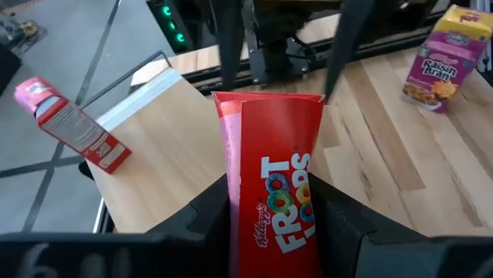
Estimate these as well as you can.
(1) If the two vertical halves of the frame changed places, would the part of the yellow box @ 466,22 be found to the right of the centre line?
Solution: no
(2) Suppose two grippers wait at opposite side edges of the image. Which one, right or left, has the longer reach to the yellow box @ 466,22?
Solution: left
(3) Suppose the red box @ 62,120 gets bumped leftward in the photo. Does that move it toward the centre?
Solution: no
